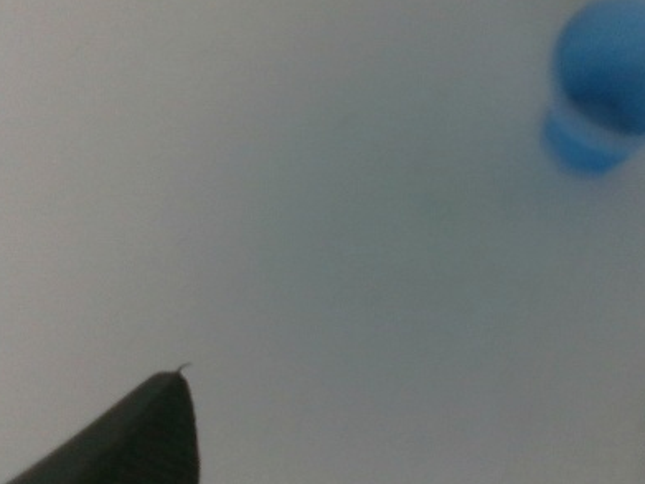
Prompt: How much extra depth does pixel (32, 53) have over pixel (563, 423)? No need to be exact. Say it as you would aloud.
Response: nine centimetres

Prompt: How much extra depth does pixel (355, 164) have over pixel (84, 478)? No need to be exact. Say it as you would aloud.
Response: thirty-one centimetres

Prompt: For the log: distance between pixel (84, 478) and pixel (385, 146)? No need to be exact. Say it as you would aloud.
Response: thirty-two centimetres

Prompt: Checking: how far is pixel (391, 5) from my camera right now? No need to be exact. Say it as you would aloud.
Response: forty-one centimetres

